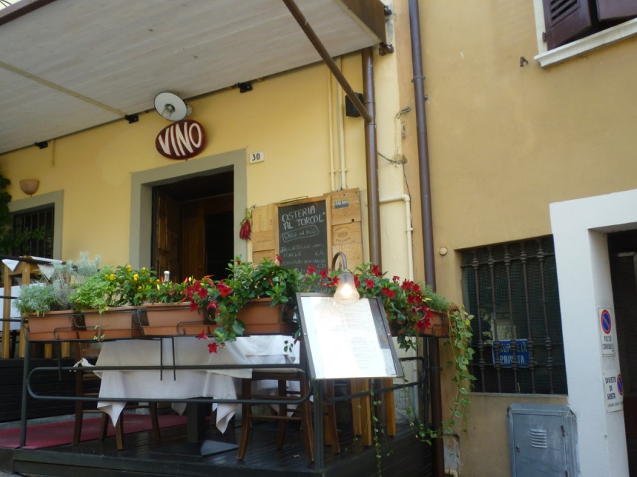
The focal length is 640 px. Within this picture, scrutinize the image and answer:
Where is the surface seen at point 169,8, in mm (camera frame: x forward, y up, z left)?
(5383, 1928, 1247)

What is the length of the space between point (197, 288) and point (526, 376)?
269 centimetres

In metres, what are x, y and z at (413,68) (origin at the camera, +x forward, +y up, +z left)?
(5.74, 1.52, -0.85)

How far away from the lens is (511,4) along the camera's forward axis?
529 centimetres

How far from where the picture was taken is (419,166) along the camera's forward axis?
5.57 meters

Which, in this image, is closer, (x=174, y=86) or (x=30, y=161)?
(x=174, y=86)

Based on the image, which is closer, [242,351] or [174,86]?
[242,351]

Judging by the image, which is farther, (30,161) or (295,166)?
(30,161)

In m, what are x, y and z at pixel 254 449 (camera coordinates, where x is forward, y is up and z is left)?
(4.34, -1.43, 0.43)

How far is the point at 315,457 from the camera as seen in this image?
3.54 meters

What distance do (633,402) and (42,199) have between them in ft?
23.3

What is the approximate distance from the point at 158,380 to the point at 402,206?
2552 mm

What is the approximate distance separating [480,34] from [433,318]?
249 centimetres

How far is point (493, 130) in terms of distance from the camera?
5242 mm

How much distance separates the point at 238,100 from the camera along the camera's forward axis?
22.5 ft

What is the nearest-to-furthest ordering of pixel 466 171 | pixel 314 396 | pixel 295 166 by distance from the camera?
pixel 314 396 < pixel 466 171 < pixel 295 166

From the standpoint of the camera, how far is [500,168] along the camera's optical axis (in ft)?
16.9

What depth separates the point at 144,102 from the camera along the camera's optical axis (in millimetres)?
7261

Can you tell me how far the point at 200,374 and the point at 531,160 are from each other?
297 centimetres

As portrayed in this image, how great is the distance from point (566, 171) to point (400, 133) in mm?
1531

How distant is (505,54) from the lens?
526cm

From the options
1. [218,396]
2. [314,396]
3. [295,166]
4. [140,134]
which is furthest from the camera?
[140,134]

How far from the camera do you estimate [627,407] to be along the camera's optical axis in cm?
512
